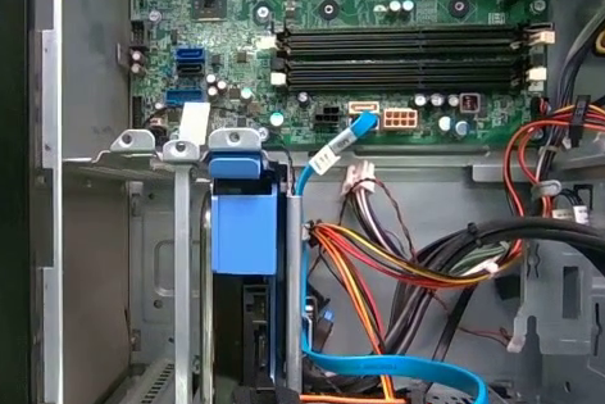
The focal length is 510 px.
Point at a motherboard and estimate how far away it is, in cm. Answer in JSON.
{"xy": [299, 16], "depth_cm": 30.5}
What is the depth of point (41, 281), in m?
0.165
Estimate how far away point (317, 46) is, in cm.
29.8
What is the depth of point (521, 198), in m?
0.297
